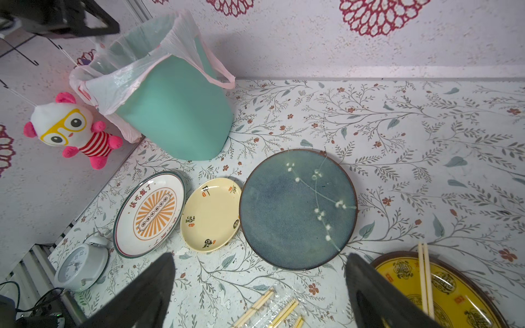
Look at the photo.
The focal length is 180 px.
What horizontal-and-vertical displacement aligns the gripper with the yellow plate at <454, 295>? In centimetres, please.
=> Shift it 24.5 cm to the right and 15.9 cm down.
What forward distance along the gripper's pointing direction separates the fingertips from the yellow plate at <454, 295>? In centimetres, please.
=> 7.6 cm from the fingertips.
